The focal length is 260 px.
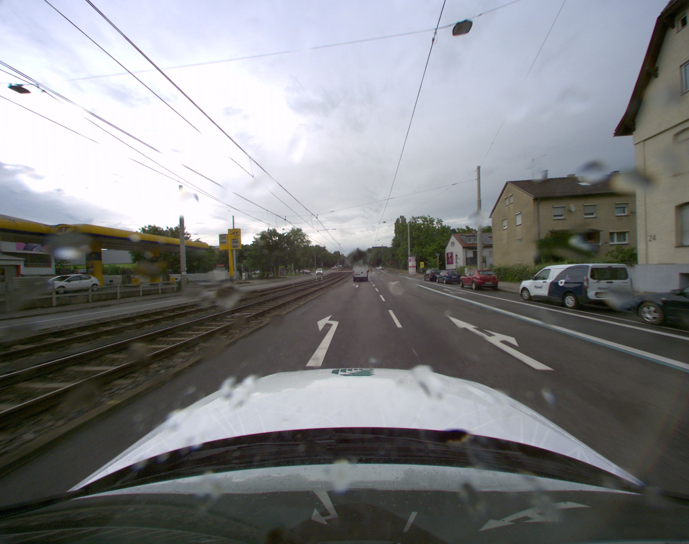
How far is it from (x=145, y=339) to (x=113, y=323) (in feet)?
13.1

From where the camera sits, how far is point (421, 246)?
64227 mm

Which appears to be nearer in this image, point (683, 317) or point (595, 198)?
point (683, 317)

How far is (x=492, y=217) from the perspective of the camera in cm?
3477

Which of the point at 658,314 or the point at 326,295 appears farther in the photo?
the point at 326,295

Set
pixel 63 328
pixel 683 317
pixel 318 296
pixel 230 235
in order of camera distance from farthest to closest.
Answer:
1. pixel 230 235
2. pixel 318 296
3. pixel 63 328
4. pixel 683 317

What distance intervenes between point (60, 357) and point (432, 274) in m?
32.3

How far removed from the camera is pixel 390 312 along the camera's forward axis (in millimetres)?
9416

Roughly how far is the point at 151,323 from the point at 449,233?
6679 centimetres

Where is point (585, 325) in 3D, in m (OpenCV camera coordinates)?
(6.34, 1.47, 6.91)

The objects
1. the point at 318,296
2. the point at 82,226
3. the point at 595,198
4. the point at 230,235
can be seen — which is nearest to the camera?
the point at 318,296

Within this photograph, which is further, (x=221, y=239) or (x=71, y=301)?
(x=221, y=239)

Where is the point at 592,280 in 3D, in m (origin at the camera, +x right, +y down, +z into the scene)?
(8.91, 0.35, 9.44)

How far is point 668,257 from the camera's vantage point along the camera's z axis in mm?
11923

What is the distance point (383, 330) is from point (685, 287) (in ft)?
24.9

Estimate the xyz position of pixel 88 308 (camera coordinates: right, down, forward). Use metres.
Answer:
(-15.55, 2.26, 15.34)

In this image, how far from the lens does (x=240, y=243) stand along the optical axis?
125ft

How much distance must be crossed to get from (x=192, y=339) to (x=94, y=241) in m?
27.1

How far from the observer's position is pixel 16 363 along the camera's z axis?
4.71 m

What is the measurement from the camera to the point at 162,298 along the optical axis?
20981 millimetres

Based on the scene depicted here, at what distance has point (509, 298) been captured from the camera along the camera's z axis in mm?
13761

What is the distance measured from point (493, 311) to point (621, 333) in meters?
3.63

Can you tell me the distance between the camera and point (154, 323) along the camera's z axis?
866 cm
